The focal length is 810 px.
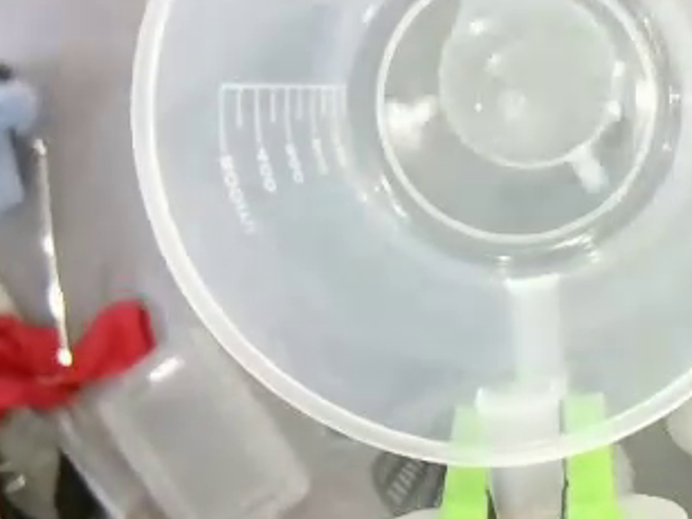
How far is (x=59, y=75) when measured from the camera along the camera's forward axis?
1.616 meters

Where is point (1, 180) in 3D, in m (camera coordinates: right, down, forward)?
(-0.656, -0.142, 1.452)

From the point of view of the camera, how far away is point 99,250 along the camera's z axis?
63.75 inches

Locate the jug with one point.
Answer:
(490, 111)

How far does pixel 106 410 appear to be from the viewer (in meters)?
1.591

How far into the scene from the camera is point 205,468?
1.551 meters

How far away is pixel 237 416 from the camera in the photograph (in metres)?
1.522

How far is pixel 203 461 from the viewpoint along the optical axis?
1.551m

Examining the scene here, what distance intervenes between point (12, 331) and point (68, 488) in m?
0.324

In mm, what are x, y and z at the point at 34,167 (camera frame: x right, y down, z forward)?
(-662, -188, 1640)

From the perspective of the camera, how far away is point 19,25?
5.355ft

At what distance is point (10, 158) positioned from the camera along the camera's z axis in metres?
1.477
